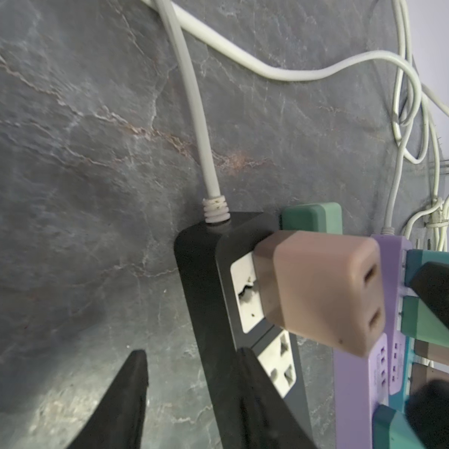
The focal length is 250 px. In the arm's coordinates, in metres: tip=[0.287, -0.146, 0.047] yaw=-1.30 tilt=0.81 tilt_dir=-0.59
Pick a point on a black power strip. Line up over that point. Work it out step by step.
Black power strip: at (206, 311)
Going straight down, the gripper lands at: (138, 335)
Offset right in the image ≈ 0.028 m
Offset up in the image ≈ 0.009 m
Image right, in the arm's axes = (cos(yaw), sin(yaw)) = (cos(-1.30), sin(-1.30)) = (0.267, -0.964)
Image up, in the arm's axes = (-sin(yaw), cos(yaw)) = (0.964, 0.267)
Move = offset right * image right + offset up * image up = 0.028 * (0.267, -0.964) + 0.009 * (0.964, 0.267) = (0.016, -0.025) m
Goal = tip + move = (0.287, -0.146) + (0.016, -0.025) = (0.303, -0.171) m
Length of the move = sqrt(0.016^2 + (-0.025)^2) = 0.030 m
Lined up before the move (within 0.02 m)? 0.030 >= 0.02, so no
